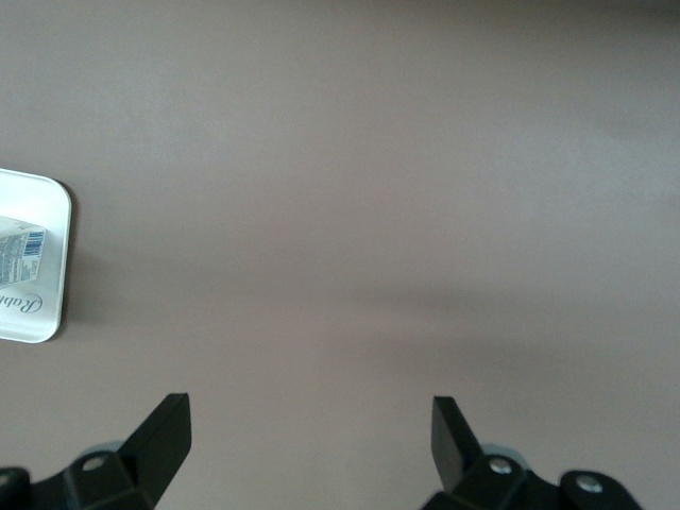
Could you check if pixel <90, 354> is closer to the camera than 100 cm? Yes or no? yes
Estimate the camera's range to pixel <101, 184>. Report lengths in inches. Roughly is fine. around 20 in
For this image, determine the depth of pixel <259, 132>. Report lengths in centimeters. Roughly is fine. around 52 cm
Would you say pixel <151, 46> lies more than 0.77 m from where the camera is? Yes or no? no
